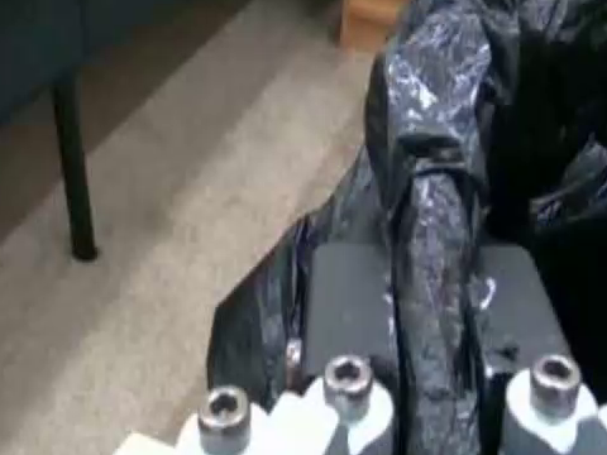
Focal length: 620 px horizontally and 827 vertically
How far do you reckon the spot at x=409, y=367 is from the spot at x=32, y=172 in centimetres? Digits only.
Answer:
84.9
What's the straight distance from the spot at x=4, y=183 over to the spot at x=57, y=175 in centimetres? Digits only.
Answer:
6.4
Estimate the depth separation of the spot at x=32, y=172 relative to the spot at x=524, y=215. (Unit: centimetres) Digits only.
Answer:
67.6
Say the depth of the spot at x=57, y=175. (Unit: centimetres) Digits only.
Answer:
85.6
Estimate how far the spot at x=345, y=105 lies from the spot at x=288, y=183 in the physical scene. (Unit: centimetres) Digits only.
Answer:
22.0
